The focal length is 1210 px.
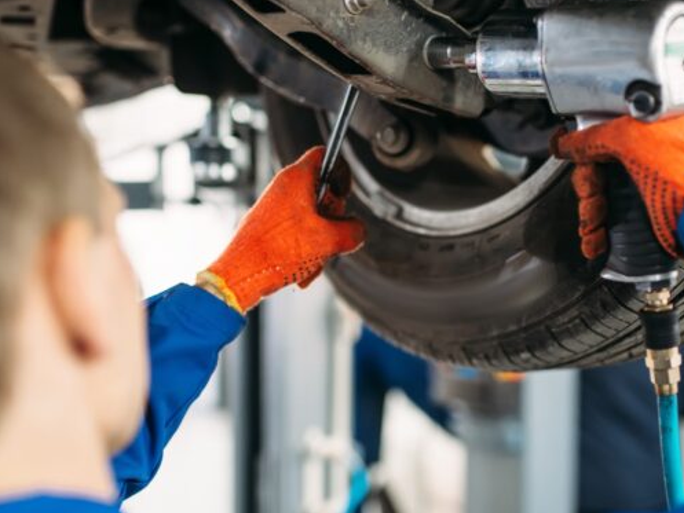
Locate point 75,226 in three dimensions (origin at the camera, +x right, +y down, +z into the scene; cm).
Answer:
(-13, -1, 60)

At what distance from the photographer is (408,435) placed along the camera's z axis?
12.7 feet

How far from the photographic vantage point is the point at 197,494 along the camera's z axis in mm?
4159

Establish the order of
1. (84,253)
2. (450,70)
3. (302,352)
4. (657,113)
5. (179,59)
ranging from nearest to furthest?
1. (84,253)
2. (657,113)
3. (450,70)
4. (179,59)
5. (302,352)

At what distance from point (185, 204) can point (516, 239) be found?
1396mm

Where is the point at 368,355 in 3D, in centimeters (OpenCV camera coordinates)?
(7, 27, 329)

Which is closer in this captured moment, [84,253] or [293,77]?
[84,253]

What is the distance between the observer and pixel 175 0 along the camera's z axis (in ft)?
4.59

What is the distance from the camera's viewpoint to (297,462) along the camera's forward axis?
8.91 ft

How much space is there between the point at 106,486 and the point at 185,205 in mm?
1815

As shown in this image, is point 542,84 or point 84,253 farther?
point 542,84

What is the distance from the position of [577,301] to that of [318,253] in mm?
235

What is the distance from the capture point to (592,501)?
2916 millimetres

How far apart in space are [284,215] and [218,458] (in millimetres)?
3685

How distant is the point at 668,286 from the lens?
0.88 meters

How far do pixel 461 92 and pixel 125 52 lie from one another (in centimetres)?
82

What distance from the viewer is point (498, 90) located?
2.86 feet

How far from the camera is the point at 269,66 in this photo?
1.24 metres

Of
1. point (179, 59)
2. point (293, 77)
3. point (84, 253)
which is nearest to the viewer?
point (84, 253)

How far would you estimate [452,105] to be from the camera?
95 centimetres

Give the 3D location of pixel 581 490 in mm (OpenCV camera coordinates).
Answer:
(583, 570, 2919)

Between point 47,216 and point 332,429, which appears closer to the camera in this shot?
point 47,216

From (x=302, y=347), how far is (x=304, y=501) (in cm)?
37
